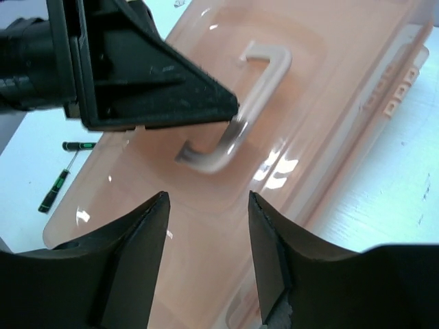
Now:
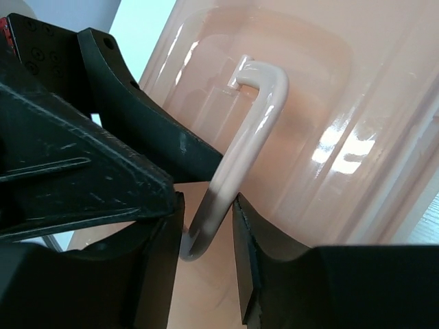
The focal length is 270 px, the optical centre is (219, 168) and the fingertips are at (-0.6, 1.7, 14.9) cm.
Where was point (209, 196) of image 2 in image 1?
[234, 125]
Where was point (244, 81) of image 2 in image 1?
[254, 56]
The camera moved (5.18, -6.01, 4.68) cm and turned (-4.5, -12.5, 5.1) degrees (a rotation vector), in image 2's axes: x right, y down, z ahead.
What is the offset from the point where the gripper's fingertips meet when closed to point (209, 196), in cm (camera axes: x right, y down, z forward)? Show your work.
Same point in image 1: (234, 125)
Lens distortion: small
With the camera's turn undone = (234, 125) rotated by (4.5, 12.5, -5.1) degrees = (290, 97)
Shift in y = 97 - 196 = -99 px
Pixels from centre = 97 - 168 = -71 px
Depth = (focal length * move down - pixels from centre * move ahead) / shift = (270 * (-6.01) - (-71) * 4.68) / (-99) = (-1622.7 - (-332.28)) / (-99) = -1290.42 / (-99) = 13.0 cm
Right of the camera = (x - centre x) * depth / focal length = (209 - 219) * 13.0 / 270 = -0.5 cm
Down from the camera = (y - centre y) * depth / focal length = (196 - 168) * 13.0 / 270 = 1.3 cm
Offset = (right, down, depth) - fingertips = (-0.5, 1.3, 13.0) - (-0.6, 1.7, 14.9) = (0.1, -0.4, -1.9) cm
If I closed now, would that point be between the fingertips? maybe
